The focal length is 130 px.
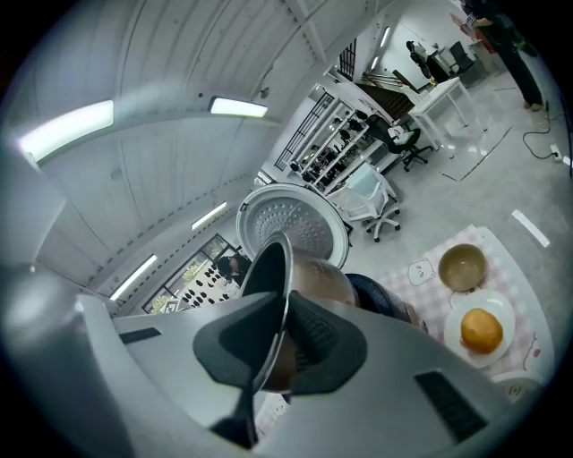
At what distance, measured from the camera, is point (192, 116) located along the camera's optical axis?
109.5cm

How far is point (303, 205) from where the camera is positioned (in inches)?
10.18

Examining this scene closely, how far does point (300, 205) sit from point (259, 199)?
0.087 metres

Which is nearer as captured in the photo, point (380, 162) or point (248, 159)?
point (380, 162)

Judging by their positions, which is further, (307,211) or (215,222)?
(215,222)

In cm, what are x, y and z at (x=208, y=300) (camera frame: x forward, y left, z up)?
(351.4, 238.9, -223.7)

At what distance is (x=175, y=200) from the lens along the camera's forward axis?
2162 mm

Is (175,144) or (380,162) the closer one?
(175,144)

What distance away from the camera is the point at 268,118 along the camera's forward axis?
2.609 meters

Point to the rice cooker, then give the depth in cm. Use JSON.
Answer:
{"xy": [380, 298], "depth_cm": 16.8}

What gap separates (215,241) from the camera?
452.4cm

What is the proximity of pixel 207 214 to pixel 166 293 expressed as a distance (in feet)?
8.907

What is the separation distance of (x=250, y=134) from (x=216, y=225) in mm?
3460

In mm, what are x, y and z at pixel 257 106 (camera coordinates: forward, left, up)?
(1604, 432, 1825)

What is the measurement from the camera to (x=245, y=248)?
1.187 feet

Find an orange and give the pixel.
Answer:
(483,330)

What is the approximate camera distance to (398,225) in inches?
52.45

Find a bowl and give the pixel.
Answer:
[465,266]

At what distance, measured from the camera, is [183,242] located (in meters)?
3.576

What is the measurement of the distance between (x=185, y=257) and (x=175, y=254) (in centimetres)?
35.0
